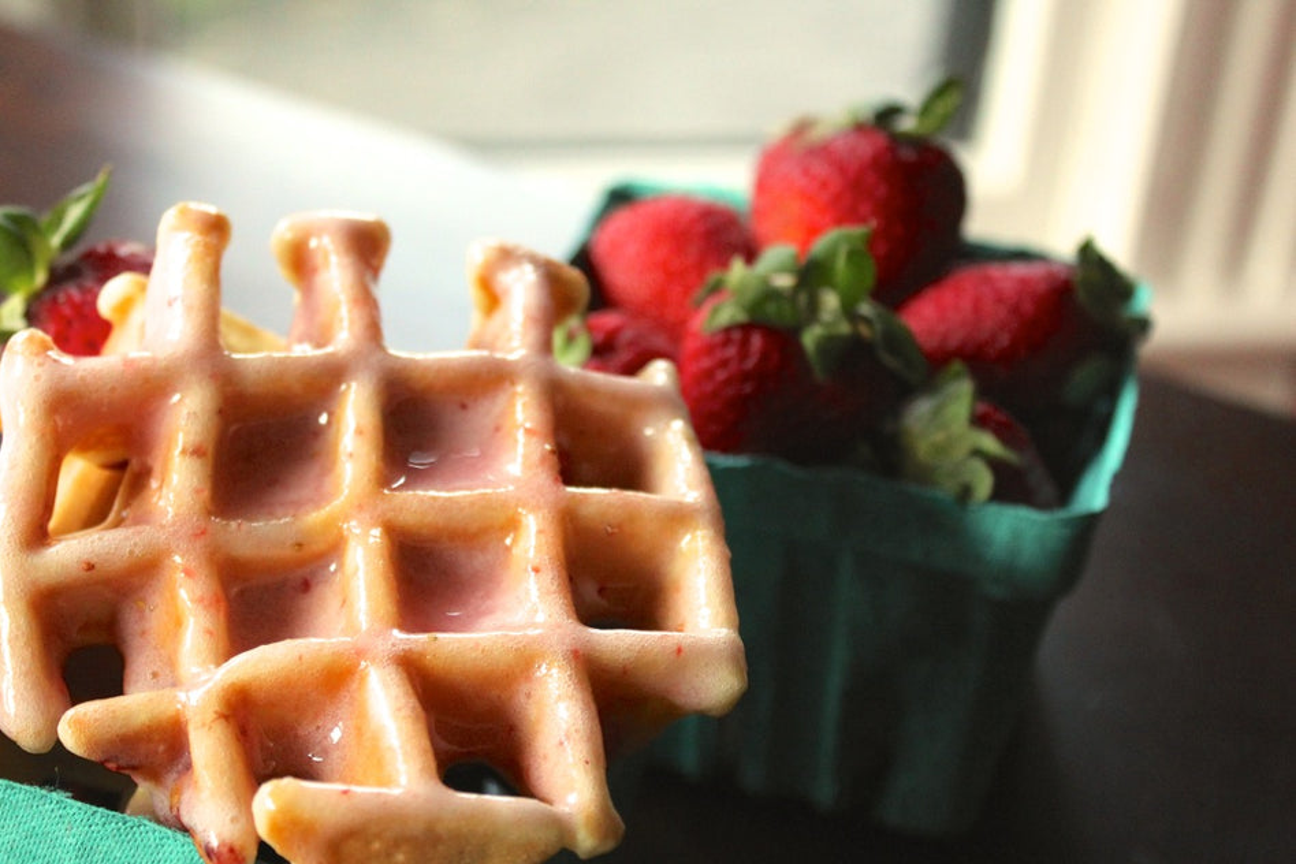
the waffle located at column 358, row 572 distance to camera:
31.0 cm
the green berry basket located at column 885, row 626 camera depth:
38.9 cm
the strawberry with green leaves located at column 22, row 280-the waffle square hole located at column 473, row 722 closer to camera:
the waffle square hole
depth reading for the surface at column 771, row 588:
39.2 cm
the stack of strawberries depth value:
40.4 cm
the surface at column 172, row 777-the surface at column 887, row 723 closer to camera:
the surface at column 172, row 777
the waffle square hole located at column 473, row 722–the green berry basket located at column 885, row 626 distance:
10.2 cm
